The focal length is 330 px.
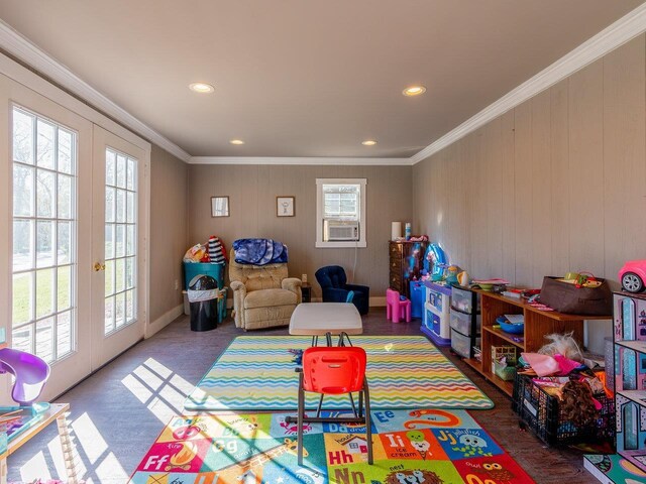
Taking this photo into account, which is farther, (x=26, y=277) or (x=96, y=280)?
(x=96, y=280)

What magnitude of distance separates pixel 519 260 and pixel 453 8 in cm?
212

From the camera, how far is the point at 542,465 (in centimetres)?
179

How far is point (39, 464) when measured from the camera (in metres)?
1.80

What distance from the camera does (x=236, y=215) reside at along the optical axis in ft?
18.1

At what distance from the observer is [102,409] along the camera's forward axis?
2357 mm

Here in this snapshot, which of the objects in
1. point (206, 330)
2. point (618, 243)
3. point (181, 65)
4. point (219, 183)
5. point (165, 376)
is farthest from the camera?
point (219, 183)

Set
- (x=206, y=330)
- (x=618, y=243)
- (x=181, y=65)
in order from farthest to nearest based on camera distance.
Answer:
(x=206, y=330) > (x=181, y=65) > (x=618, y=243)

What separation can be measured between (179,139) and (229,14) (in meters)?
2.96

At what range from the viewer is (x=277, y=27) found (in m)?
2.01

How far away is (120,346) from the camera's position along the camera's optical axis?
347cm

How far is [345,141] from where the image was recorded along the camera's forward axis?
453cm

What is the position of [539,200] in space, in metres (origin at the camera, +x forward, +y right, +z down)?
(2.71, 1.76, -0.34)

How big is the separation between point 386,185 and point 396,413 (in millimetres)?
4031

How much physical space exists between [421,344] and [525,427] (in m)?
1.65

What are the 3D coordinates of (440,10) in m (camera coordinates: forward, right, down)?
(1.85, 0.65, -1.29)

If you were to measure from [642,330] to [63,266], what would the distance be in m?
3.80

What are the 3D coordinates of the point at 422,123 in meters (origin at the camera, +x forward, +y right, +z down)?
(3.79, 1.13, -1.35)

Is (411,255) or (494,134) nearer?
(494,134)

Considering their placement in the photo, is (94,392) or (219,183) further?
(219,183)

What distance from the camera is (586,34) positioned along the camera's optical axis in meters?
2.08

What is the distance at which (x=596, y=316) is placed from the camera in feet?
6.57

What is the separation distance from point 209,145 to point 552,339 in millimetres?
4533
